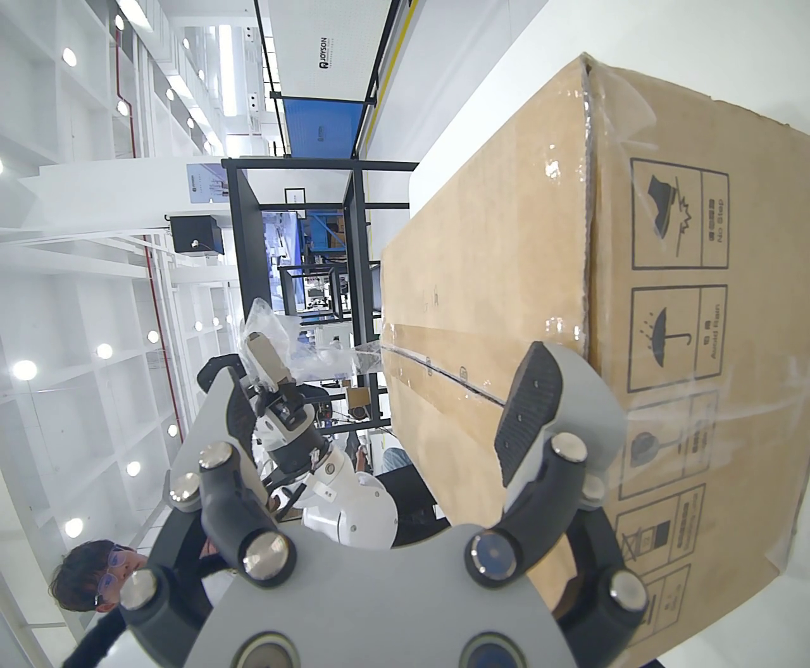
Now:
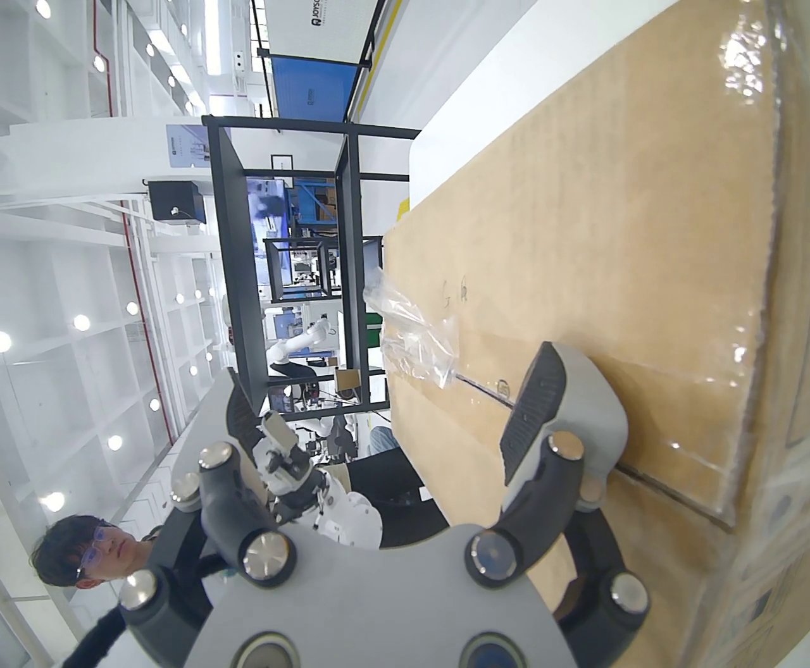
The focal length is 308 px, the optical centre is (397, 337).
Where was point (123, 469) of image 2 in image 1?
[141, 495]
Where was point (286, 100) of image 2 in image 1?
[298, 138]
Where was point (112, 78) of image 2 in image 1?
[135, 121]
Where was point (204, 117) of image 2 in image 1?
[223, 160]
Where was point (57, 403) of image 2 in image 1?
[79, 430]
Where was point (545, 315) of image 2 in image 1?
[486, 315]
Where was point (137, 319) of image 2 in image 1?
[158, 347]
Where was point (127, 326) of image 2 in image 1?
[148, 354]
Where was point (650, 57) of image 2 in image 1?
[527, 135]
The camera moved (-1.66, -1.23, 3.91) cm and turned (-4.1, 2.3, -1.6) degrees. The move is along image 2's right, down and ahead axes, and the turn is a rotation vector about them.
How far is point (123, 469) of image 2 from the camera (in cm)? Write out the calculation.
Same point in image 1: (141, 495)
Lens distortion: too large to triangulate
Depth by eye ≈ 379.8 cm
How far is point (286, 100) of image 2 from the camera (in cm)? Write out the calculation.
Same point in image 1: (298, 138)
Lens distortion: too large to triangulate
Depth by eye ≈ 328.0 cm
